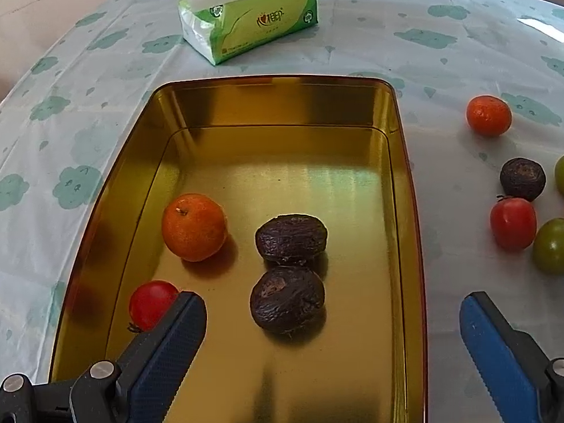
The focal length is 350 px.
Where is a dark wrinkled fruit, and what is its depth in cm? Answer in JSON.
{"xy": [289, 296], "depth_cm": 16.3}
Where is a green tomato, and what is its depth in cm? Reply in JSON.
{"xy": [556, 248], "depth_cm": 18.5}
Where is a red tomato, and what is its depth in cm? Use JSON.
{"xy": [514, 221], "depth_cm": 19.8}
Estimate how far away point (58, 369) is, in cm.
11.8
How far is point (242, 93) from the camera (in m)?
0.244
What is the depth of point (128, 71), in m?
0.334
